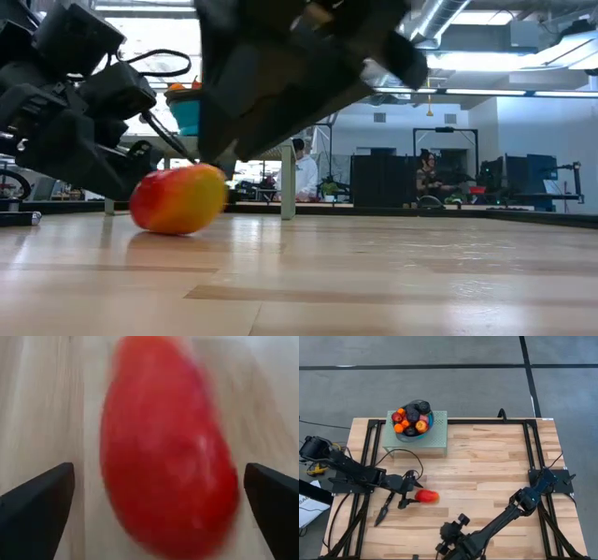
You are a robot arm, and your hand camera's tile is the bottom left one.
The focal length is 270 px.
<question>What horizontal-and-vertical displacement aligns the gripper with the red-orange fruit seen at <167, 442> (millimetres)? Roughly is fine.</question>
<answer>It needs 1 millimetre right and 13 millimetres up.</answer>
